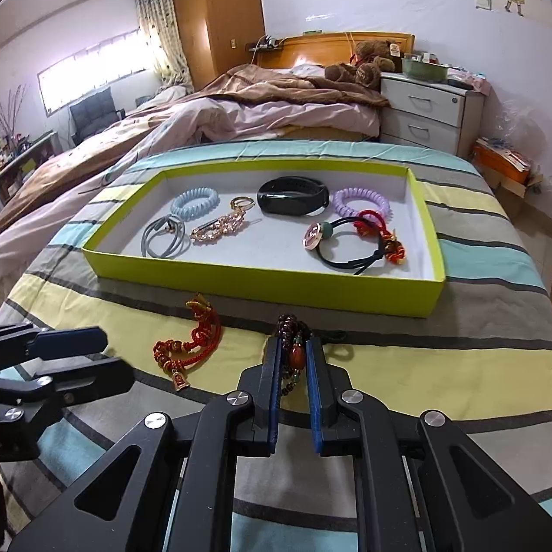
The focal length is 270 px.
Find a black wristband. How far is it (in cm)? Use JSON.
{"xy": [294, 196], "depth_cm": 21.9}
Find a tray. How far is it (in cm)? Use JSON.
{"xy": [265, 272], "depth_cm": 14.7}
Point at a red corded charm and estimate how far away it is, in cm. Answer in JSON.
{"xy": [207, 333], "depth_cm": 15.5}
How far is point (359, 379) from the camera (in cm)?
13.2
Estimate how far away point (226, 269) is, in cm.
15.2
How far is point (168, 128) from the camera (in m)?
0.593
